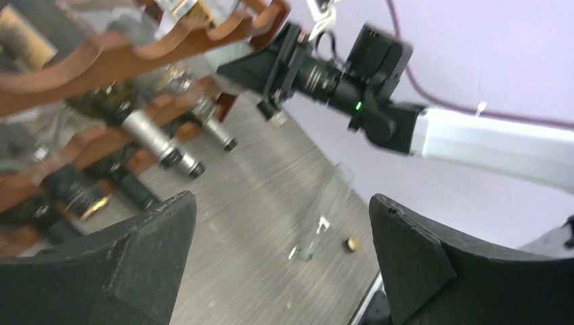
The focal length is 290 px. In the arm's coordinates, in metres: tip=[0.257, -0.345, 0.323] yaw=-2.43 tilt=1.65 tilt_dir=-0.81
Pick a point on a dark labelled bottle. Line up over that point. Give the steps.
Dark labelled bottle: pixel (36, 213)
Where the gripper would land: below the image
Error right in the image ≈ -0.154 m
Error up in the image ≈ 0.085 m
Image right, in the arm's axes = (cos(yaw), sin(yaw)) = (cos(-2.43), sin(-2.43)) = (-0.757, -0.653)
Image up, in the arm's axes = (-sin(yaw), cos(yaw)) = (0.653, -0.757)
Move = error right × image right + error up × image up = -0.154 × (-0.757, -0.653) + 0.085 × (0.653, -0.757) = (0.172, 0.036) m
Target = tip + move = (0.257, -0.345) + (0.172, 0.036) = (0.429, -0.309) m
Length of the move = √(0.172² + 0.036²) = 0.176 m
Lined up already (within 0.02 m)? 0.176 ≥ 0.02, so no
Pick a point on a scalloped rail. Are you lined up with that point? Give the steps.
Scalloped rail: pixel (106, 61)
Where the gripper would land: below the image
Error right in the image ≈ -0.122 m
Error up in the image ≈ 0.109 m
Image right, in the arm's axes = (cos(yaw), sin(yaw)) = (cos(-2.43), sin(-2.43)) = (-0.757, -0.653)
Image up, in the arm's axes = (-sin(yaw), cos(yaw)) = (0.653, -0.757)
Move = error right × image right + error up × image up = -0.122 × (-0.757, -0.653) + 0.109 × (0.653, -0.757) = (0.164, -0.003) m
Target = tip + move = (0.257, -0.345) + (0.164, -0.003) = (0.421, -0.348) m
Length of the move = √(0.164² + (-0.003)²) = 0.164 m
Lined up (within 0.02 m)? 0.164 ≥ 0.02, so no
